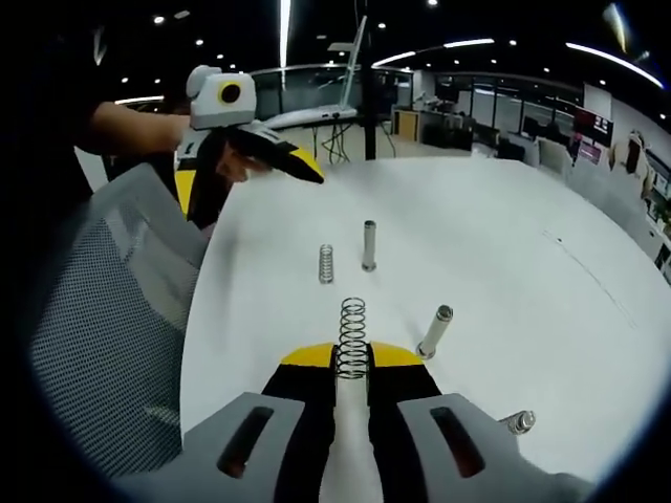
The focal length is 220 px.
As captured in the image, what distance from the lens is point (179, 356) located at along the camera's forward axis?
17.3 cm

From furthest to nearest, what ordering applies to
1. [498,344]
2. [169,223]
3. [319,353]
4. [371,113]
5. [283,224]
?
[371,113] → [283,224] → [169,223] → [498,344] → [319,353]

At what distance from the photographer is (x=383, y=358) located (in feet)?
0.297

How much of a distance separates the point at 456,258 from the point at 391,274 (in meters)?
0.092

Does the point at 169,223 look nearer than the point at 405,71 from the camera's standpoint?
Yes

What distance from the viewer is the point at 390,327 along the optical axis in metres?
0.187

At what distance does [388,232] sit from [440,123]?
4.999 metres

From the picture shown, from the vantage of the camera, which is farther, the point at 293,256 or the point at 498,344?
the point at 293,256

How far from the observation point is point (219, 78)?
6.04 inches

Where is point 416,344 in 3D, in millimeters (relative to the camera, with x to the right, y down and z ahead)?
(63, 82, 171)

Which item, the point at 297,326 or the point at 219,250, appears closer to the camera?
the point at 297,326

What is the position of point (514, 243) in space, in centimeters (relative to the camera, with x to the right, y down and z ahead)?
(26.8, -0.8, 27.5)

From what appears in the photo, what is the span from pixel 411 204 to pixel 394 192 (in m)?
0.059

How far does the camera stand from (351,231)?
0.315m

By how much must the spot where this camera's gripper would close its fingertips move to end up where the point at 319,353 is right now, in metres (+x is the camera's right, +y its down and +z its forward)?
(-0.015, -0.012, -0.030)

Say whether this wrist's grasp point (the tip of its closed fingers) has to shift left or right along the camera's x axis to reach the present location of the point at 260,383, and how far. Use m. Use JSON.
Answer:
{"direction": "left", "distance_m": 0.070}

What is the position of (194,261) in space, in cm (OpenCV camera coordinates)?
(-21.5, 1.9, 27.0)

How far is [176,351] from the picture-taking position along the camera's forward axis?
0.569ft

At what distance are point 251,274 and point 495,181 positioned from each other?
634 mm

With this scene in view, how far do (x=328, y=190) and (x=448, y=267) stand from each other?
29.0 centimetres

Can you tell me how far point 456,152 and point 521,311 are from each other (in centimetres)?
487.2

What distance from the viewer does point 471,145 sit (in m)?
4.192

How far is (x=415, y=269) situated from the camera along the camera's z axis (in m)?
0.245

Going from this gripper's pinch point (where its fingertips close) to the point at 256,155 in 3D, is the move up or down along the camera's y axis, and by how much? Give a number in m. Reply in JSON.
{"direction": "up", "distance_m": 0.170}

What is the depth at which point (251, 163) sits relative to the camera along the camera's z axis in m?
0.262

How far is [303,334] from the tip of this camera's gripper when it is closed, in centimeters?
7.2

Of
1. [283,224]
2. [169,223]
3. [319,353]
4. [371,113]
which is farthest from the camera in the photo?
[371,113]
